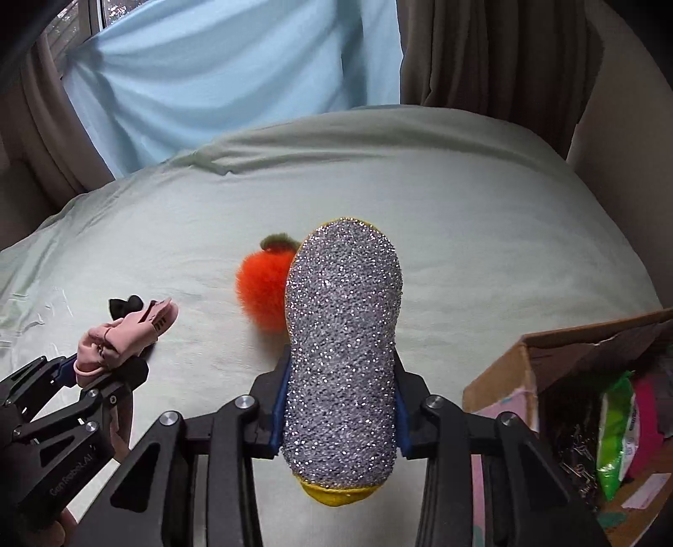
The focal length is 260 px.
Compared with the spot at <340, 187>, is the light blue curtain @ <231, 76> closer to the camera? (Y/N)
N
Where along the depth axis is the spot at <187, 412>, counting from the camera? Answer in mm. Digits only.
172
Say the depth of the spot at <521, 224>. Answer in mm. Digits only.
260
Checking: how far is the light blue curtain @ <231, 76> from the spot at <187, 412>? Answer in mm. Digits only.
808
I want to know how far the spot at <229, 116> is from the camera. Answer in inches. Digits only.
24.2
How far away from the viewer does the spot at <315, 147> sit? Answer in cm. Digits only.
38.9
